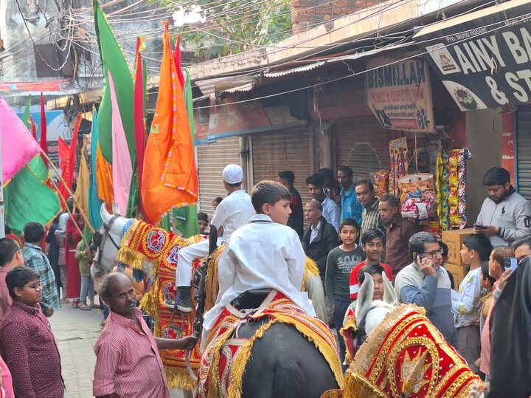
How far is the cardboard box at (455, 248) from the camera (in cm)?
792.2
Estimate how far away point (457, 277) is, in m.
7.895
